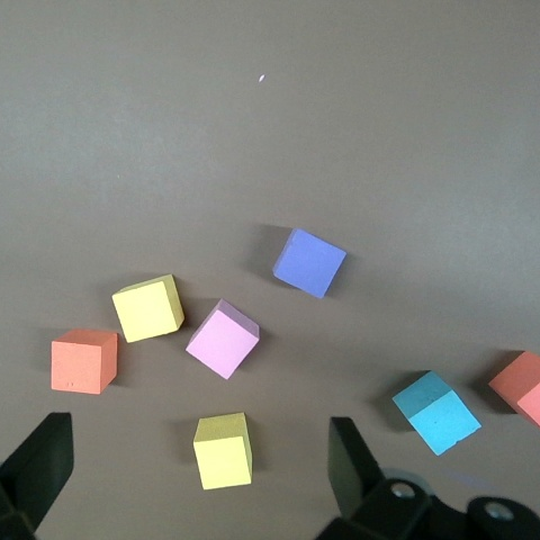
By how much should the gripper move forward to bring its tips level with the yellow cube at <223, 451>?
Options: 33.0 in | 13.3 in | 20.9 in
13.3 in
